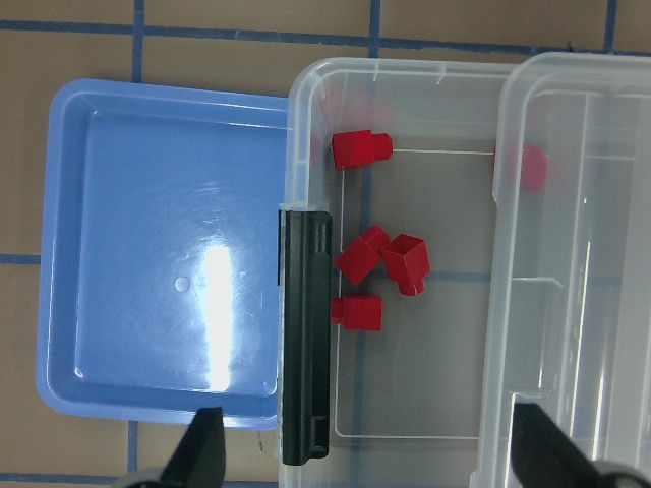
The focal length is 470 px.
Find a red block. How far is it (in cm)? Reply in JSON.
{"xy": [358, 312], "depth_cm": 45.8}
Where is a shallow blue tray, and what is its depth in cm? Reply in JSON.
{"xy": [159, 310], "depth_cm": 49.4}
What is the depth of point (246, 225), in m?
0.49
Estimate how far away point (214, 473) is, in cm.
13.4
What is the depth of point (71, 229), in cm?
47.8
